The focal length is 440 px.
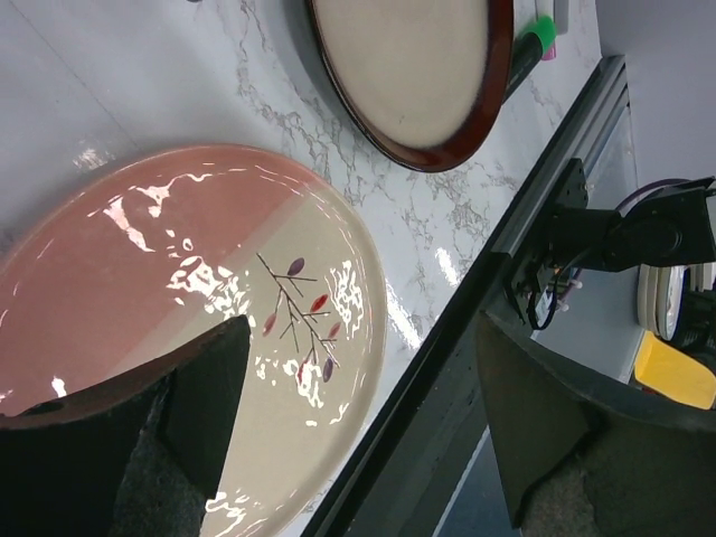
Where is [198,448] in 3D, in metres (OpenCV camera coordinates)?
(-0.040, 0.042, 0.104)

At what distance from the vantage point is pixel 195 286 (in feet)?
0.65

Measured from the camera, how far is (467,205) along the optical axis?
0.36 meters

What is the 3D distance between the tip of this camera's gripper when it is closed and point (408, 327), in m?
0.18

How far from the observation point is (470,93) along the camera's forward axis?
33.6 centimetres

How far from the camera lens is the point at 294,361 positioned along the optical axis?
0.799 ft

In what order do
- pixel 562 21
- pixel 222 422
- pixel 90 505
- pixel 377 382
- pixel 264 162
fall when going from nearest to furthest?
pixel 90 505 → pixel 222 422 → pixel 264 162 → pixel 377 382 → pixel 562 21

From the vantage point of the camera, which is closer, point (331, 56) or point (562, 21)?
point (331, 56)

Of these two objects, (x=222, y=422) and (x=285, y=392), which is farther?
(x=285, y=392)

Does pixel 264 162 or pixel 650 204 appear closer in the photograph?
pixel 264 162

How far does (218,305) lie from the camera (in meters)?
0.21

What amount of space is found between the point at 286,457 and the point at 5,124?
0.680 feet

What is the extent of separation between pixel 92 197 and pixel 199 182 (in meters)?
0.04

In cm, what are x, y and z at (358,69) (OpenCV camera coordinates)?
(-0.3, -11.7, 25.6)

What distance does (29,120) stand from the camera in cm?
15.2

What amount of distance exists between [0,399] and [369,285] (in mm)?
183

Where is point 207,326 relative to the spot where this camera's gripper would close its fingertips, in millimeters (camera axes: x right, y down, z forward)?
(-72, 8, 57)

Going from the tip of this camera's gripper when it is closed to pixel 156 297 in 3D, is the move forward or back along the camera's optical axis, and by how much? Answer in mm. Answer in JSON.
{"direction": "forward", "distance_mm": 37}

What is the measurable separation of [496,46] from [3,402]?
14.18 inches

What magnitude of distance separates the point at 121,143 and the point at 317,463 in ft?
0.68

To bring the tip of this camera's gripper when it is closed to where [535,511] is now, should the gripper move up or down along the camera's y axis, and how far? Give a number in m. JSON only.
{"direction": "down", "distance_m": 0.035}

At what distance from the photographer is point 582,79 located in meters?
0.50

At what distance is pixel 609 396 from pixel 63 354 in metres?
0.18

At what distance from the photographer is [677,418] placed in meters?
0.06

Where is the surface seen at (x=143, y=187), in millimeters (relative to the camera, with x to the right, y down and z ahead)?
(-88, -33, 173)

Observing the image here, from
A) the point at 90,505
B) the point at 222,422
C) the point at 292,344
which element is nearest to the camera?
the point at 90,505

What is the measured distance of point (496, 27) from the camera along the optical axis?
12.91 inches
